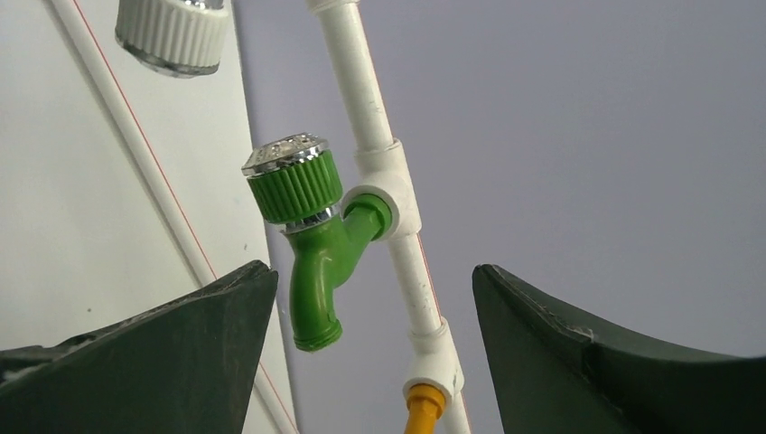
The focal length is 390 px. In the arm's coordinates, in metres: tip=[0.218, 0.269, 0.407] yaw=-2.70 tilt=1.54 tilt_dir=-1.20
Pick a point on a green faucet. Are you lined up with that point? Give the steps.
Green faucet: at (291, 172)
Going straight down, the gripper lands at: (309, 274)
Gap right in the image ≈ -0.028 m
Gap up in the image ≈ 0.030 m
Image right, in the arm's axes = (cos(yaw), sin(yaw)) = (cos(-2.70), sin(-2.70)) = (-0.904, -0.427)
Image up, in the arm's axes = (-sin(yaw), cos(yaw)) = (0.427, -0.904)
Move = gap right × image right + gap up × image up = -0.028 × (-0.904, -0.427) + 0.030 × (0.427, -0.904) = (0.038, -0.015) m
Target = tip + move = (0.218, 0.269) + (0.038, -0.015) = (0.256, 0.254) m
Length of the move = √(0.038² + (-0.015)²) = 0.041 m
Lined up (within 0.02 m)? 0.041 ≥ 0.02, so no
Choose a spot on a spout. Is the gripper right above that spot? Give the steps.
Spout: at (331, 244)
Going straight down, the gripper lands at: (309, 274)
Gap right in the image ≈ 0.005 m
Gap up in the image ≈ 0.015 m
Image right, in the arm's axes = (cos(yaw), sin(yaw)) = (cos(-2.70), sin(-2.70)) = (-0.904, -0.427)
Image up, in the arm's axes = (-sin(yaw), cos(yaw)) = (0.427, -0.904)
Move = gap right × image right + gap up × image up = 0.005 × (-0.904, -0.427) + 0.015 × (0.427, -0.904) = (0.002, -0.016) m
Target = tip + move = (0.218, 0.269) + (0.002, -0.016) = (0.220, 0.253) m
Length of the move = √(0.002² + (-0.016)²) = 0.016 m
Lined up (within 0.02 m)? 0.016 < 0.02, so yes
